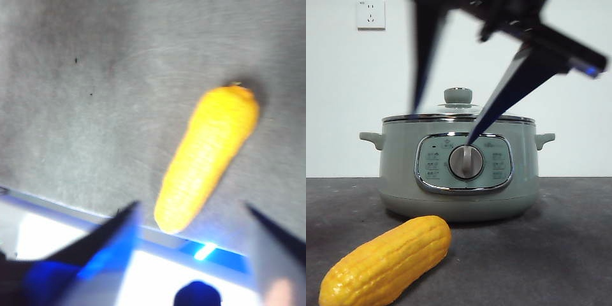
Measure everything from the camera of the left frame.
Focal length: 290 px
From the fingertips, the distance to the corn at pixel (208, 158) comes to 3 inches.
